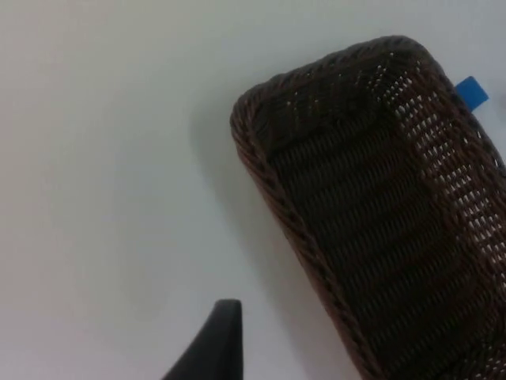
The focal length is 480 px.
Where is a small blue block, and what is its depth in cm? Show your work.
Location: (470, 90)
Edge pixels: (463, 82), (480, 104)
Size in pixels = sqrt((480 - 463)^2 + (104 - 82)^2) = 28 px
Physical size: about 2.6 cm
Depth = focal length * physical size / size in pixels = 480 * 2.6 / 28 = 44.6 cm
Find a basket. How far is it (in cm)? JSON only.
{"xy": [376, 172], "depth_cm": 42.8}
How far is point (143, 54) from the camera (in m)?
0.412
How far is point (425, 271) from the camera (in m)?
0.416
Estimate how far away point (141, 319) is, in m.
0.349
